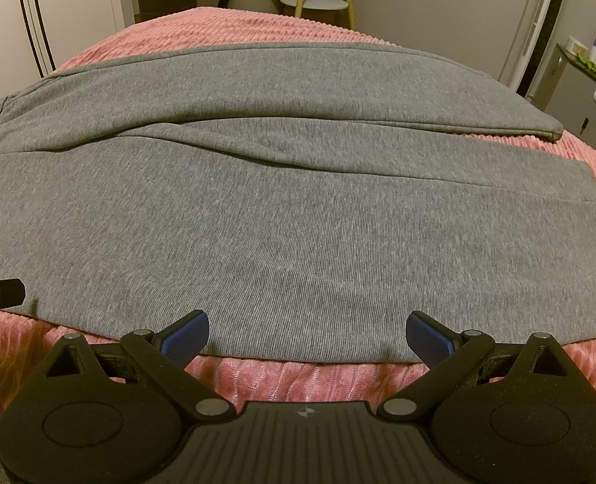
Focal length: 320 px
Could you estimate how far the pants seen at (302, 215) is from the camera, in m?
Around 0.216 m
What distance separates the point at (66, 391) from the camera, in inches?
Around 2.0 in
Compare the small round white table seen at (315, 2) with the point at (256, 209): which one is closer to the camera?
The point at (256, 209)
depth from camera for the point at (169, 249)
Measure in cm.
Around 19.4 cm
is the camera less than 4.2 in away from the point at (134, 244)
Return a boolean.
False
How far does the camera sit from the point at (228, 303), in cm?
Around 17.1 cm
